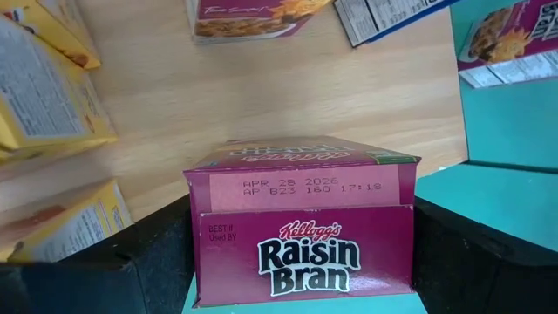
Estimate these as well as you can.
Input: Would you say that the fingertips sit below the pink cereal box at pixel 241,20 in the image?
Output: yes
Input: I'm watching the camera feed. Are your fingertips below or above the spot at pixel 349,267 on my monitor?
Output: above
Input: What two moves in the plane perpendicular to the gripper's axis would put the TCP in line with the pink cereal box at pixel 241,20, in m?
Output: 0.03 metres to the left, 0.07 metres up
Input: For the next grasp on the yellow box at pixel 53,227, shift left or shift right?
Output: left
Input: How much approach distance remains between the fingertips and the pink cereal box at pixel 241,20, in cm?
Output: 8 centimetres
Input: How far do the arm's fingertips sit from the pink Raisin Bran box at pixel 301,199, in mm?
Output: 24 millimetres
